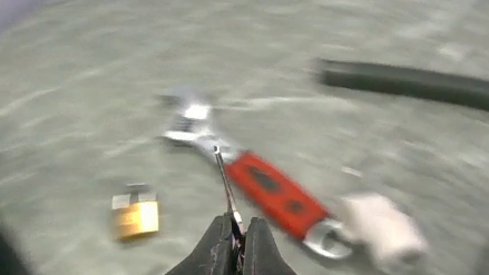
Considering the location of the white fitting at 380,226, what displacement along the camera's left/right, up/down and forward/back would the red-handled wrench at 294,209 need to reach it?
Right: 0.058 m; down: 0.008 m; back: 0.046 m

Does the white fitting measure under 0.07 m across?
Yes

